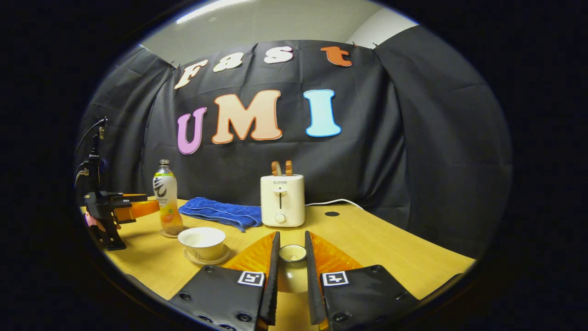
[request] If the image is split into two equal columns numbered 0 and 1 from the left, which holds the teacup seen at (200, 239), column 0 or column 1?
[reply] column 0
[request] Should a centred tool travel towards or away from the left side of the frame to grab the coaster seen at (189, 255)?
[reply] towards
[request] Suppose an object were set at the exact midpoint of the bottle seen at (170, 202) and the white toaster seen at (282, 187). Would it show up left of the bottle seen at (170, 202) in the image?
[reply] no
[request] When shrinking the frame from the right edge only, which survives the crop longest, the white toaster seen at (282, 187) or the bottle seen at (170, 202)?
[reply] the bottle
